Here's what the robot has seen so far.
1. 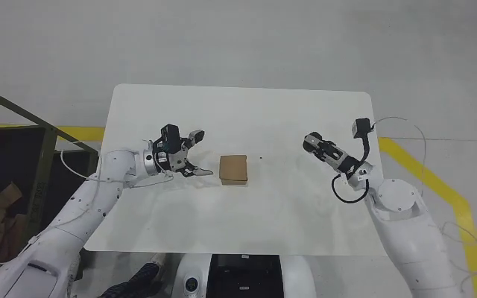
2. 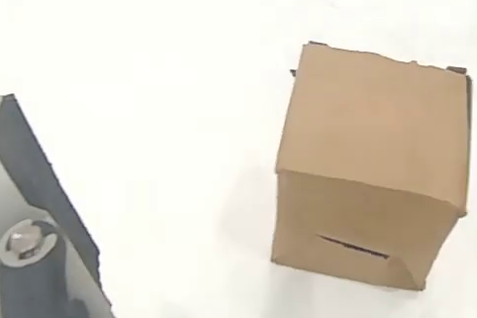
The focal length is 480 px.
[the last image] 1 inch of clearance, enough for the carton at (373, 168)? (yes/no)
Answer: No.
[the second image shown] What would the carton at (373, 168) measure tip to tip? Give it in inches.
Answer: 4.2
